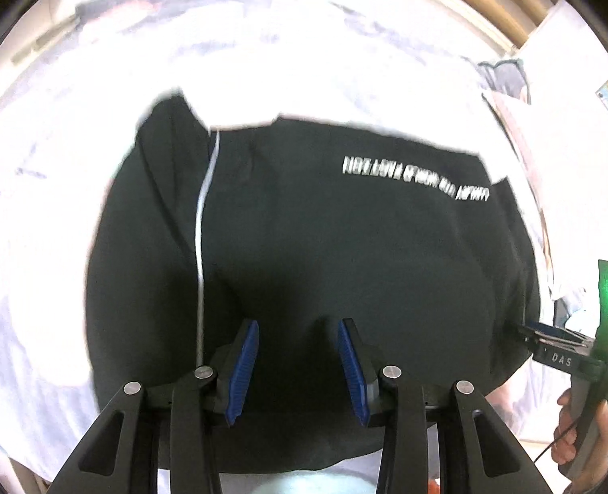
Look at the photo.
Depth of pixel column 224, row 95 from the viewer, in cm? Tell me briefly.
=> Depth: 28.8cm.
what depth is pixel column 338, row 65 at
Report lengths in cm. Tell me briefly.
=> Around 39.5cm.
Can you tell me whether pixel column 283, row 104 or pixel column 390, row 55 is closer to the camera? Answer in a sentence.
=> The closer one is pixel column 283, row 104.
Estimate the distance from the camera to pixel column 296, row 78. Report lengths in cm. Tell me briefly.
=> 34.0cm.
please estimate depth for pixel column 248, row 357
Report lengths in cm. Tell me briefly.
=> 9.1cm or so.
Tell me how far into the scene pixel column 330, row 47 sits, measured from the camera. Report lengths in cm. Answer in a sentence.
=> The camera is 43.6cm from pixel column 330, row 47.
